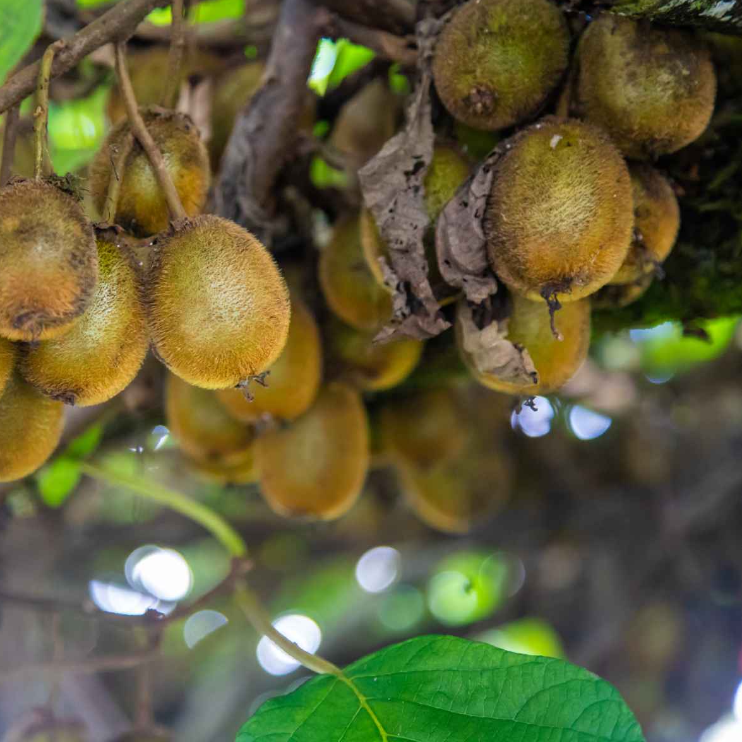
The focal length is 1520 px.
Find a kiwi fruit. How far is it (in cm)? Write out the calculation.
Position in the image: (559, 212)
Opposite edges: (547, 299), (569, 120)
Apparent span = √((569 - 547)² + (299 - 120)²) = 180 px
Real span ≈ 5.8 cm
Depth = focal length × real span / apparent span = 1520 × 5.8 / 180 = 49.0 cm
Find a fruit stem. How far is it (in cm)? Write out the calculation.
Position in the image: (146, 137)
Opposite edges: (115, 45), (179, 220)
Apparent span = √((179 - 115)² + (220 - 45)²) = 186 px
Real span ≈ 6.0 cm
Depth = focal length × real span / apparent span = 1520 × 6.0 / 186 = 49.0 cm
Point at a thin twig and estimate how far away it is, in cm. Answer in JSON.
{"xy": [36, 670], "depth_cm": 65.6}
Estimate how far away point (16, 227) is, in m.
0.45
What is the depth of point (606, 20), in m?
0.51
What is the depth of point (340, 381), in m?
0.64
